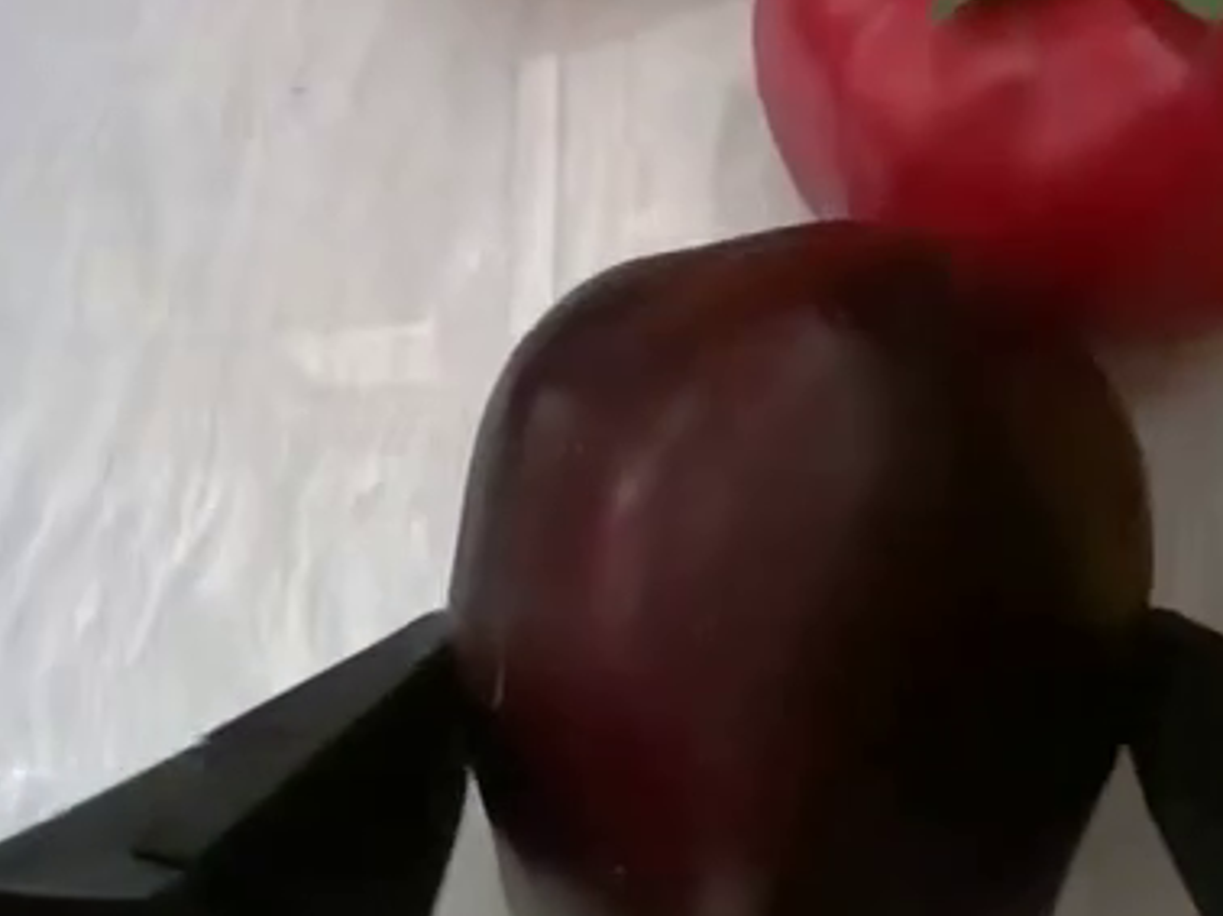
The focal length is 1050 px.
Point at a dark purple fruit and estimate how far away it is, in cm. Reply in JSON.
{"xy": [804, 568], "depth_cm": 7.7}
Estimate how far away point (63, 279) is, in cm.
14.6
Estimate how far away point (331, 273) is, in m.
0.14
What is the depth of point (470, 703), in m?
0.09
